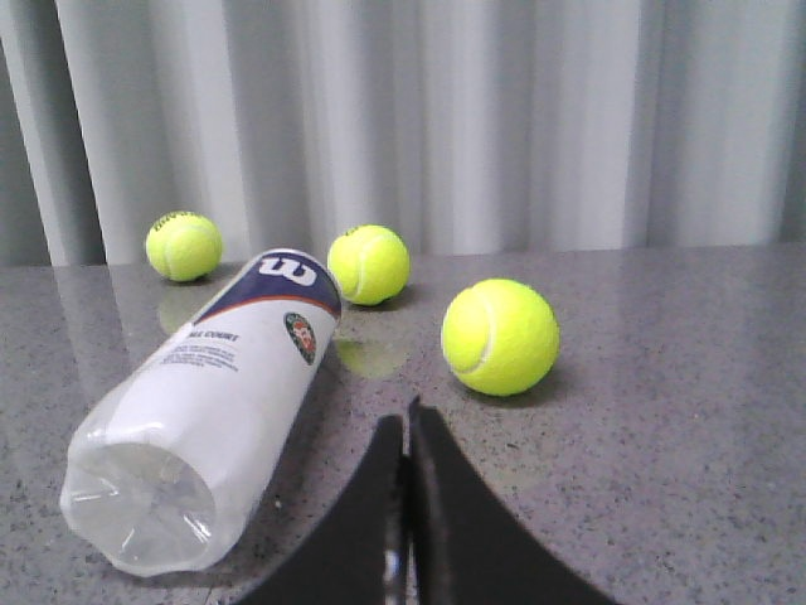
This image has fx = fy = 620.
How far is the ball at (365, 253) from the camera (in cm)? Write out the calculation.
True span ≈ 6.5 cm
Edge pixels: (352, 228), (388, 298)
Span in the image = sqrt((388 - 352)^2 + (298 - 228)^2) = 79 px
Depth = focal length * true span / span in the image = 620 * 6.5 / 79 = 51.0 cm
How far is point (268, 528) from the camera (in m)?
0.265
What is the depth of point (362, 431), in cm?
33.4
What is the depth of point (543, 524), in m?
0.259
